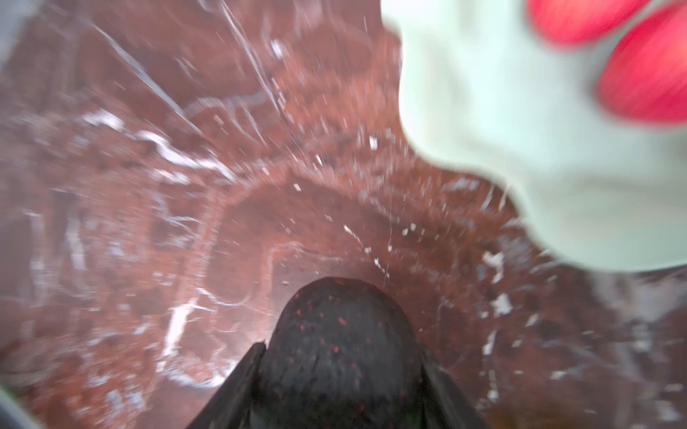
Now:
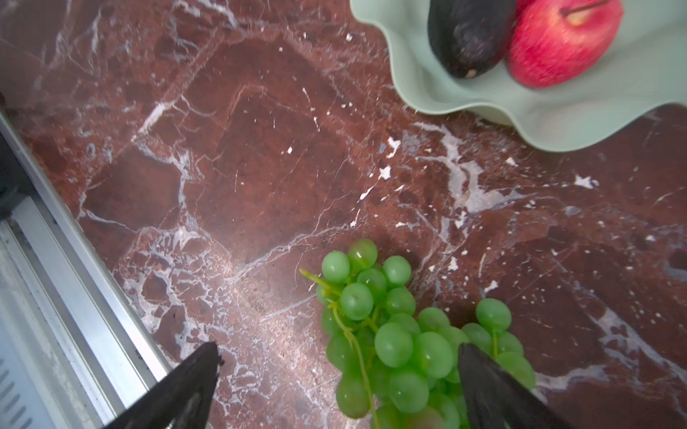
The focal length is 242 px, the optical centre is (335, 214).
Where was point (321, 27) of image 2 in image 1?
[334, 142]
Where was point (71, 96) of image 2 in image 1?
[71, 335]
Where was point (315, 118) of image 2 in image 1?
[376, 261]
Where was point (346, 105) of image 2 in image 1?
[408, 230]
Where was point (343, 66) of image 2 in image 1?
[382, 180]
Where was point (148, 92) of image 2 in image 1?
[159, 299]
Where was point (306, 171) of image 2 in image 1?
hidden
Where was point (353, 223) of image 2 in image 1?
[493, 394]
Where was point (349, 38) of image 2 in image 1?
[374, 143]
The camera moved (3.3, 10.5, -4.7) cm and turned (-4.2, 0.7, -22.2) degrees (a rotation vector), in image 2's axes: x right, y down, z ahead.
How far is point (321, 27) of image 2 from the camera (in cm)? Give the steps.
In image 1: (334, 142)
Lens distortion: small, but non-square pixels can throw off triangulation
Depth ≈ 22.9 cm
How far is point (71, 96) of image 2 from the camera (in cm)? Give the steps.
In image 1: (71, 335)
Lens distortion: small, but non-square pixels can throw off triangulation
Depth ≈ 25.1 cm
